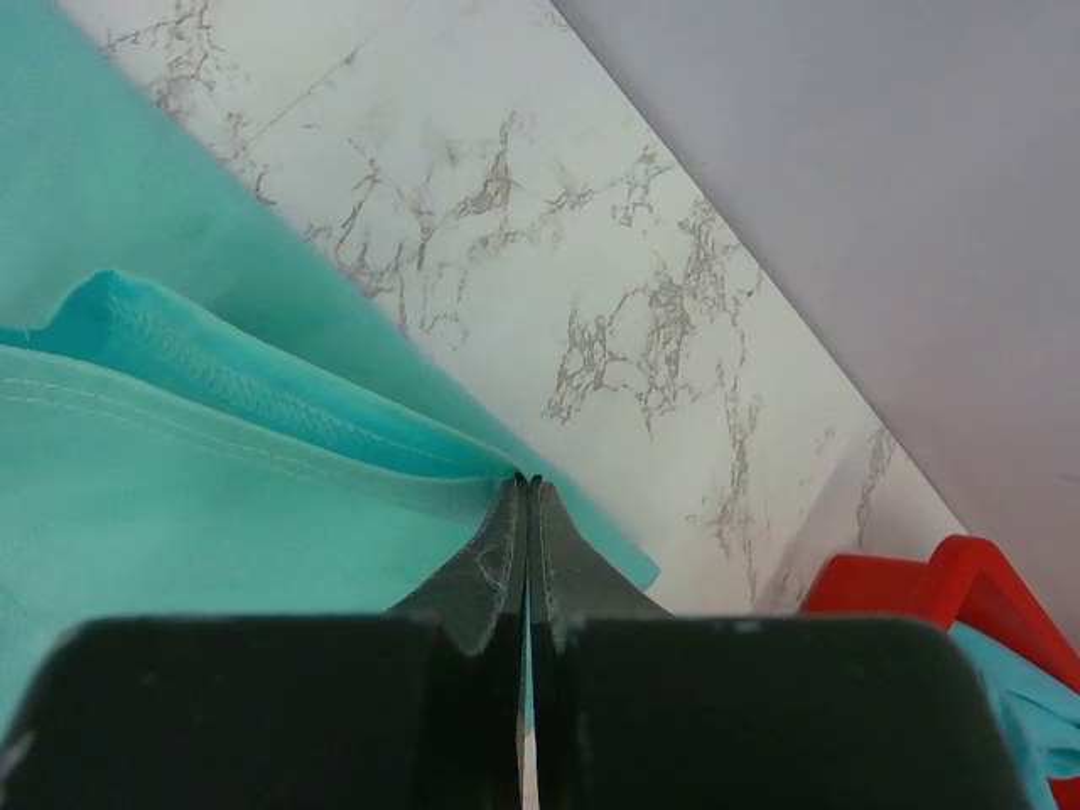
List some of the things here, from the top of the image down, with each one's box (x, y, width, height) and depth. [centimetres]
blue cloth: [0, 0, 658, 587]; 20.6 cm
red plastic basket: [800, 537, 280, 273]; 27.3 cm

